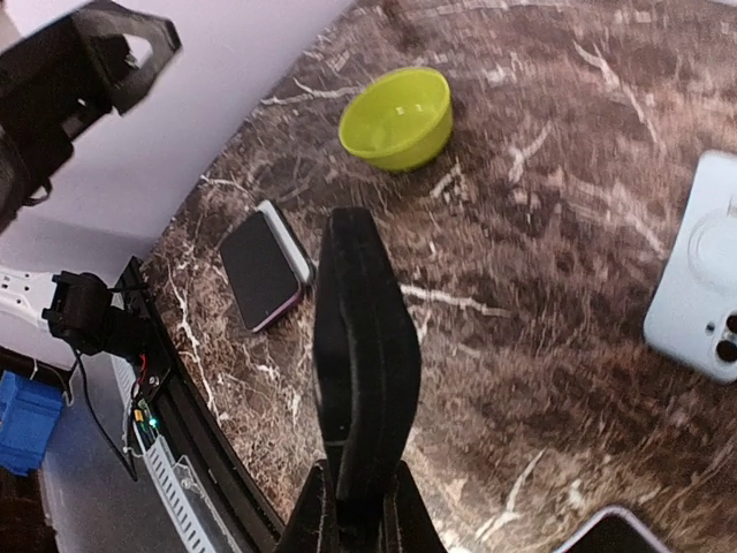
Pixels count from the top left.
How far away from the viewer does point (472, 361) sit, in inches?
10.4
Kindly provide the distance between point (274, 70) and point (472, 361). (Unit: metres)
0.625
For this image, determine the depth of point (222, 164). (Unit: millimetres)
583
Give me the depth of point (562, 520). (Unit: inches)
7.3
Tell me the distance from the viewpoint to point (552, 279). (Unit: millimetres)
255
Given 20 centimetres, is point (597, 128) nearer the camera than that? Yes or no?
no
